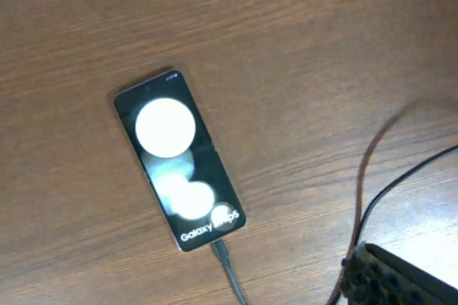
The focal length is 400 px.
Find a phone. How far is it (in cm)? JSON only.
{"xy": [158, 110], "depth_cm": 37.7}
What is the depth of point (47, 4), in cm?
38.4
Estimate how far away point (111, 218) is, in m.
0.385
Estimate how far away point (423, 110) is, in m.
0.387
